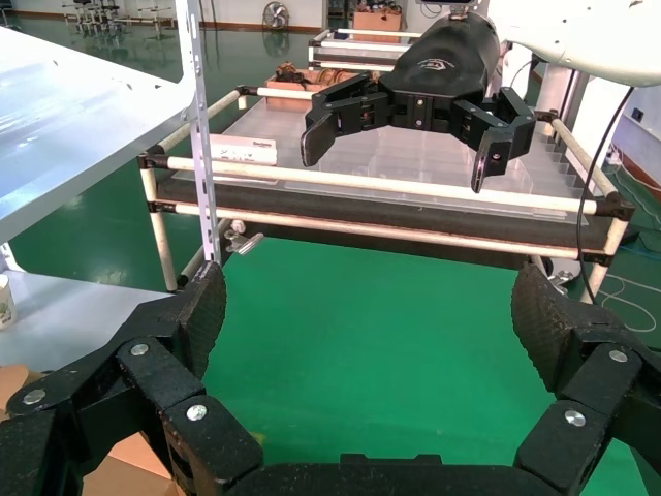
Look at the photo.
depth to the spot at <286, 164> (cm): 109
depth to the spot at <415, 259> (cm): 80
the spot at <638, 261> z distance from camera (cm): 227
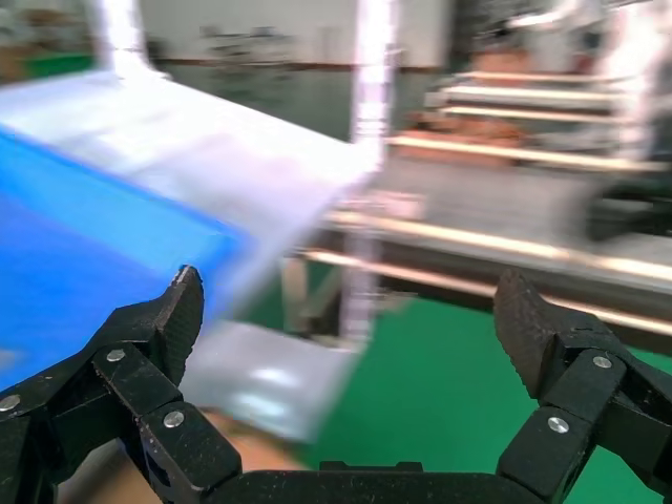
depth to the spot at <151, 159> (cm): 59
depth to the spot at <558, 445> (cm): 8
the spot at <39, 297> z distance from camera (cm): 36
